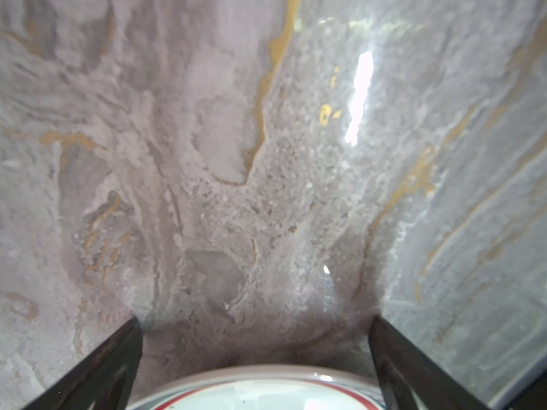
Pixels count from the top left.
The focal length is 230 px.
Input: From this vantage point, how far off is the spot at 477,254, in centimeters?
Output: 8.4 centimeters
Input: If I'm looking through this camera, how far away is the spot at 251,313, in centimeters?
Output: 9.1 centimeters
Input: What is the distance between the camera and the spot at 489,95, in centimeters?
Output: 5.8 centimeters
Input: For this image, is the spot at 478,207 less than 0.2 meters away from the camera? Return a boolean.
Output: true
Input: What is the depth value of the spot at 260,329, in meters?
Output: 0.096 meters
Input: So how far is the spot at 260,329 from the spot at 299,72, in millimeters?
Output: 88 millimeters
